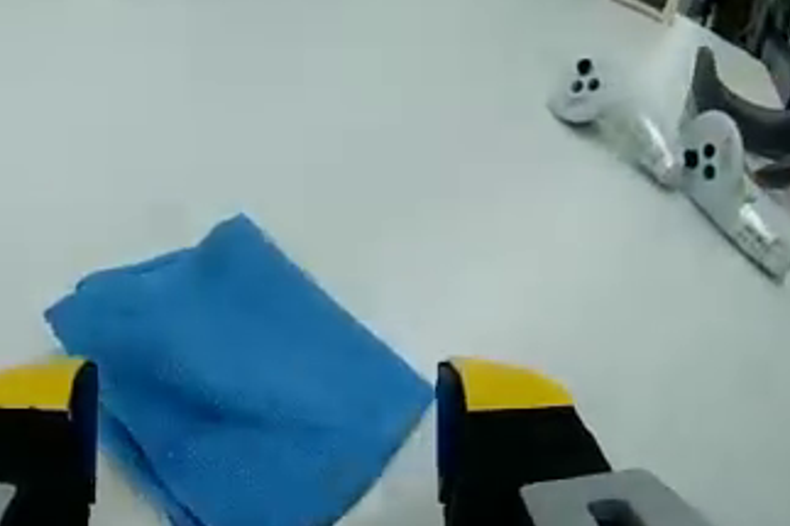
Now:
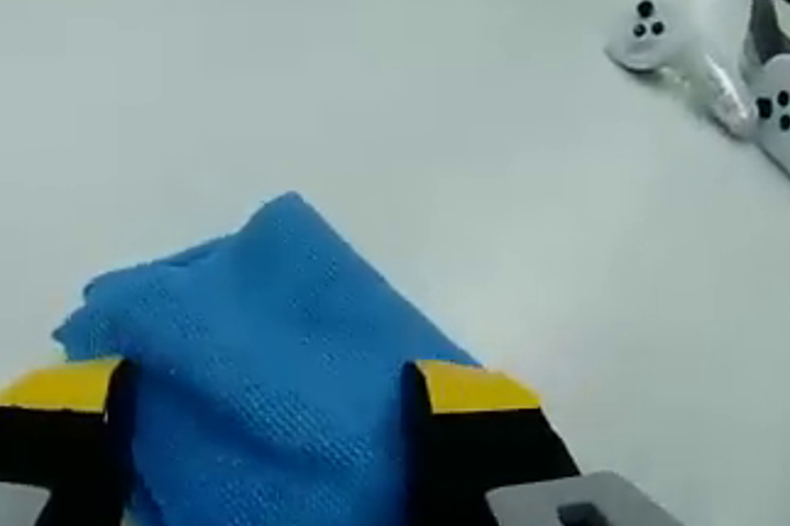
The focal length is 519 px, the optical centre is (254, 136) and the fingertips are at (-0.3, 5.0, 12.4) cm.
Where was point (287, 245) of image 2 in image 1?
[238, 260]
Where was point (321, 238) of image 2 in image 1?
[267, 255]
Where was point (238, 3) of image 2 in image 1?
[216, 44]
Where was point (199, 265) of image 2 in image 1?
[164, 272]
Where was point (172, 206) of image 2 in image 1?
[150, 217]
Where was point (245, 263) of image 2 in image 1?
[203, 272]
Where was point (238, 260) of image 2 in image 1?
[197, 270]
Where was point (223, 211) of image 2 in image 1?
[190, 224]
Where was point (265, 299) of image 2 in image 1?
[222, 305]
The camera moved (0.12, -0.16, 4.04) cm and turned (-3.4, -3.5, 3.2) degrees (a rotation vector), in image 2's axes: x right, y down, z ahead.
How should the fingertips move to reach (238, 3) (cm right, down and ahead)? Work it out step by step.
Match in image 1: (216, 44)
Lens distortion: too large to triangulate
Estimated depth ≈ 33.1 cm
Right of the camera ≈ -1.1 cm
Down from the camera ≈ -8.7 cm
Offset = (right, down, depth) - fingertips = (-1.1, -8.7, 33.1) - (-0.3, 5.0, 12.4) = (-0.8, -13.7, 20.7) cm
Would closing now pinch that exact spot? no
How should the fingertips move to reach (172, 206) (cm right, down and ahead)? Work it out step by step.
Match in image 1: (150, 217)
Lens distortion: small
Corrected for the turn = (150, 217) rotated by (3.4, 3.5, -3.2) degrees = (187, 190)
Disparity in y = 190 - 206 = -16 px
Pixels from centre = 190 - 136 = 54 px
Depth = (focal length · move down - pixels from centre · move ahead) / disparity = (519 · (-0.16) - 54 · 4.04) / (-16) = (-83.04 - 218.16) / (-16) = -301.2 / (-16) = 18.8 cm
Right of the camera = (x - centre x) · depth / focal length = (172 - 254) · 18.8 / 519 = -3.0 cm
Down from the camera = (y - centre y) · depth / focal length = (206 - 136) · 18.8 / 519 = 2.5 cm
Offset = (right, down, depth) - fingertips = (-3.0, 2.5, 18.8) - (-0.3, 5.0, 12.4) = (-2.7, -2.5, 6.4) cm
Would closing now pinch that exact spot? no
